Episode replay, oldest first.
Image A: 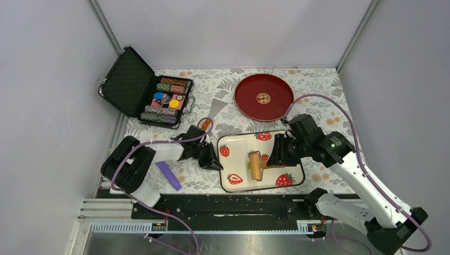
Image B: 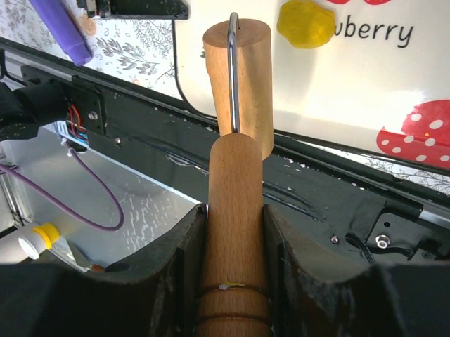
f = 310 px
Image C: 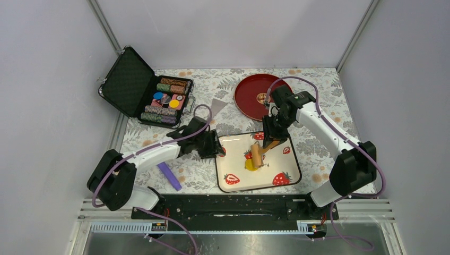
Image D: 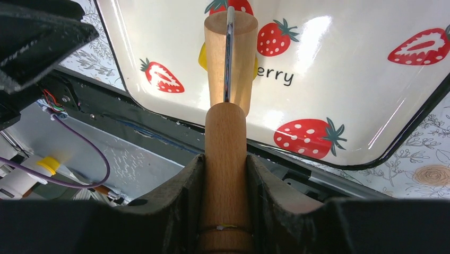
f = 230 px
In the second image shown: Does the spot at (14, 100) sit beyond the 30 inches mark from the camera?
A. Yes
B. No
B
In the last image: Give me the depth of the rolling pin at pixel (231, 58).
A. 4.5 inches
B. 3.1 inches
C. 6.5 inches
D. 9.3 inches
C
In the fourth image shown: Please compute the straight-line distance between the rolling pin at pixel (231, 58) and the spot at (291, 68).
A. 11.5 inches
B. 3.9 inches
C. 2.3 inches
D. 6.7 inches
B
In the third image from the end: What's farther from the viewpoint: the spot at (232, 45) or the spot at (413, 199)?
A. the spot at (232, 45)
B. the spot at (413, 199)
B
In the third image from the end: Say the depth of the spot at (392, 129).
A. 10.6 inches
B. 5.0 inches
A
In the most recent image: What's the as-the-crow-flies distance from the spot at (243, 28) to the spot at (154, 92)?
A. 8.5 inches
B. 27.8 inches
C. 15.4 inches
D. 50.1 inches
A
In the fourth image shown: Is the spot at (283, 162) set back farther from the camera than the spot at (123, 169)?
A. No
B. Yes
A
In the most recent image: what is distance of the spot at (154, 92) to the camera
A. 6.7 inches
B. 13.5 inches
B
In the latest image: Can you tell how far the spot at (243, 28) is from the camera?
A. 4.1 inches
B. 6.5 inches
B
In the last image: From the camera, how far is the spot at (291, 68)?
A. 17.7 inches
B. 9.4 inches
B
